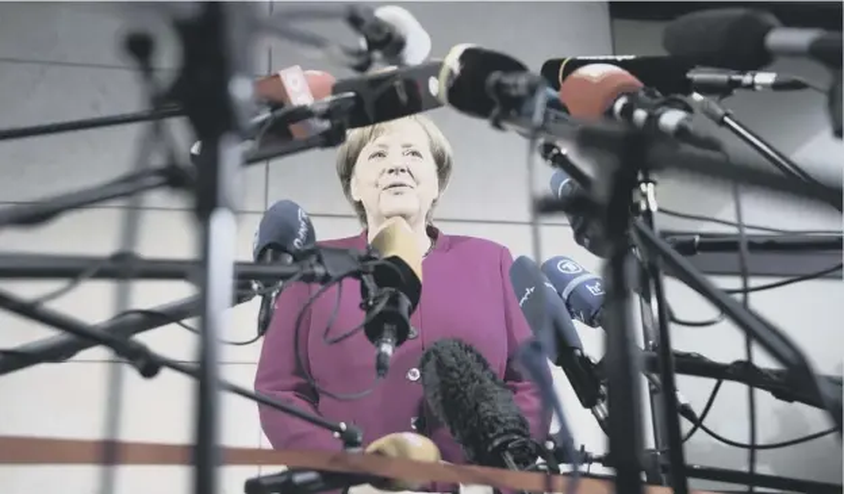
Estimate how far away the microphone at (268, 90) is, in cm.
84.0
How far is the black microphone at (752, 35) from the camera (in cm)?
68.9
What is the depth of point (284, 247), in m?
1.102
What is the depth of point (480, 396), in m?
1.013
